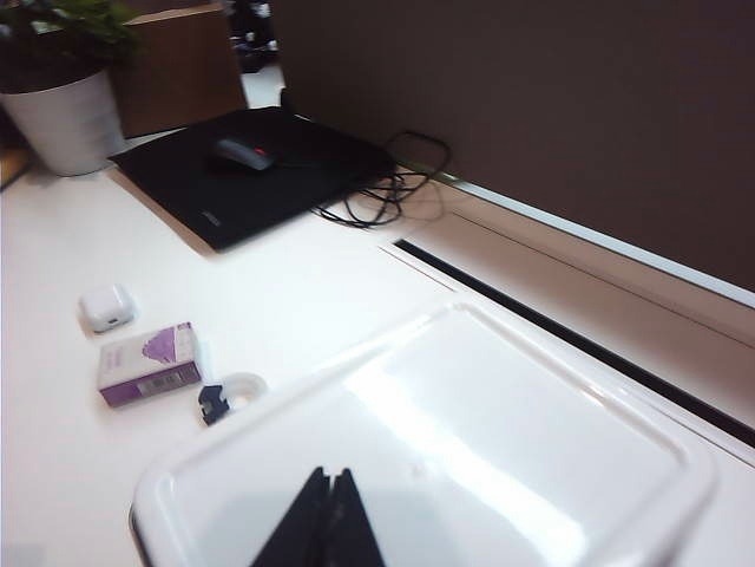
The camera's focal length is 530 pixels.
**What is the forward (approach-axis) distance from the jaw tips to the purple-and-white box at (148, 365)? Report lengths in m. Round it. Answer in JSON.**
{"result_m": 0.29}

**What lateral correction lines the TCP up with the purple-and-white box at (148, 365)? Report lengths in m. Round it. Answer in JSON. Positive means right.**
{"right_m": -0.20}

